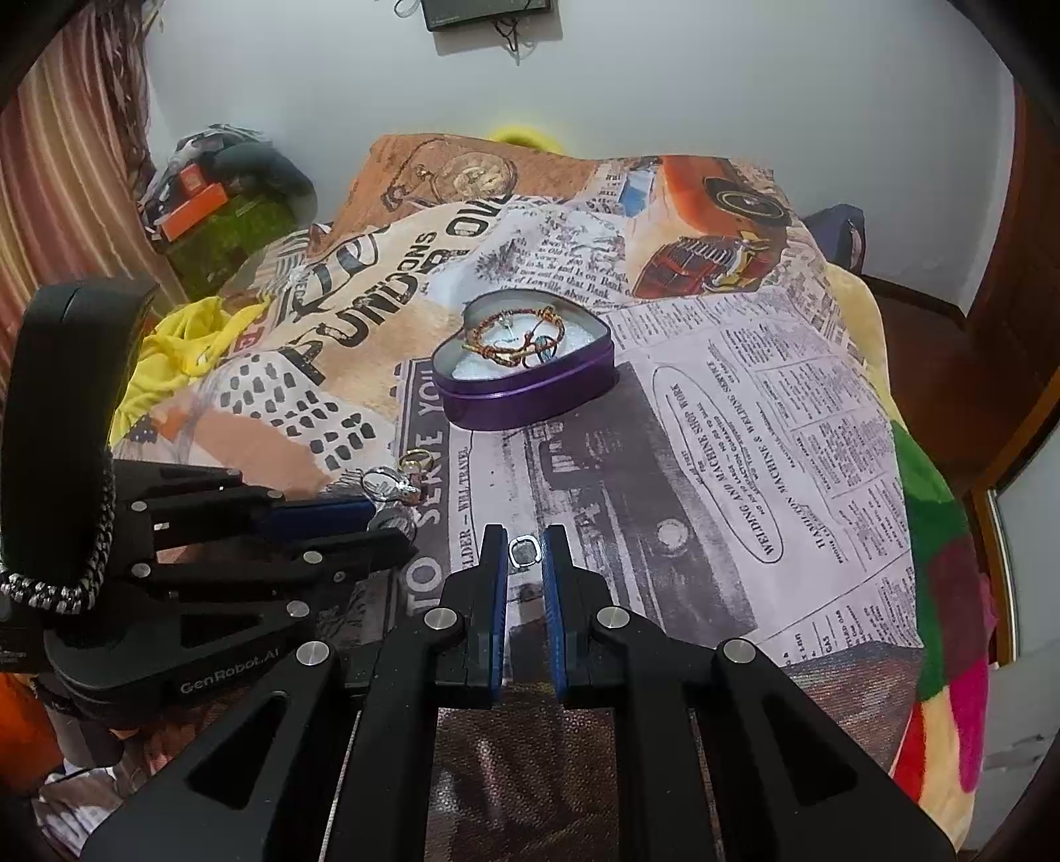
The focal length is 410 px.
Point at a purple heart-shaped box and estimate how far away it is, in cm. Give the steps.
Pixel: (528, 396)
Endpoints: (435, 382), (607, 326)
Apparent size = sqrt((607 - 435)^2 + (382 - 326)^2) = 181 px
Real size ≈ 9.7 cm
Distance = focal length * real size / apparent size = 410 * 9.7 / 181 = 22.0 cm
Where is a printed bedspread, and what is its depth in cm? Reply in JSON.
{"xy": [671, 246], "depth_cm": 31.2}
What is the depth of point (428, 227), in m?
0.359
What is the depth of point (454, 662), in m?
0.070
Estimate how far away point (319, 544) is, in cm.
13.2
